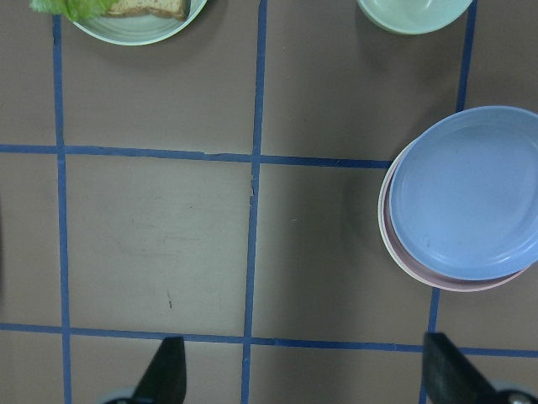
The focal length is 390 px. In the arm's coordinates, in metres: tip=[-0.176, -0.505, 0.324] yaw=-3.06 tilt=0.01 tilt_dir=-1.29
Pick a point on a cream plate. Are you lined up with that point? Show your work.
Cream plate: at (143, 29)
Where the gripper would land: (283, 221)
Offset right in the picture ≈ -0.159 m
Offset up in the picture ≈ 0.229 m
Picture right, in the arm's axes = (cos(yaw), sin(yaw)) = (cos(-3.06), sin(-3.06)) = (-0.997, -0.082)
Picture up, in the arm's axes = (-sin(yaw), cos(yaw)) = (0.082, -0.997)
Move = offset right × picture right + offset up × picture up = -0.159 × (-0.997, -0.082) + 0.229 × (0.082, -0.997) = (0.177, -0.215) m
New position = tip + move = (-0.176, -0.505) + (0.177, -0.215) = (0.001, -0.720) m
Distance to move = √(0.177² + (-0.215)²) = 0.278 m
Lined up (within 0.02 m)? 0.278 ≥ 0.02, so no
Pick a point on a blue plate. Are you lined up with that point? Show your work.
Blue plate: at (464, 189)
Where the gripper would land: (283, 221)
Offset right in the picture ≈ 0.223 m
Offset up in the picture ≈ 0.037 m
Picture right, in the arm's axes = (cos(yaw), sin(yaw)) = (cos(-3.06), sin(-3.06)) = (-0.997, -0.082)
Picture up, in the arm's axes = (-sin(yaw), cos(yaw)) = (0.082, -0.997)
Move = offset right × picture right + offset up × picture up = 0.223 × (-0.997, -0.082) + 0.037 × (0.082, -0.997) = (-0.219, -0.055) m
New position = tip + move = (-0.176, -0.505) + (-0.219, -0.055) = (-0.395, -0.560) m
Distance to move = √((-0.219)² + (-0.055)²) = 0.226 m
Lined up (within 0.02 m)? 0.226 ≥ 0.02, so no
